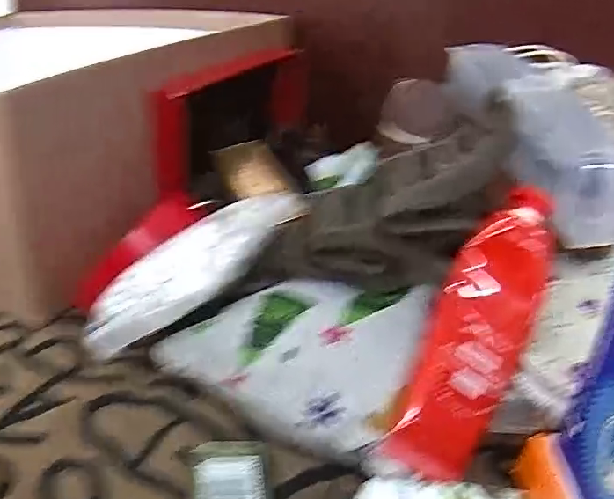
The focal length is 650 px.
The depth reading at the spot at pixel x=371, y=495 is 21 cm.
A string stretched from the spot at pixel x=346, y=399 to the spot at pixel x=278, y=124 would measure 26 cm.
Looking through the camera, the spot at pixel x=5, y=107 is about 26 cm away.
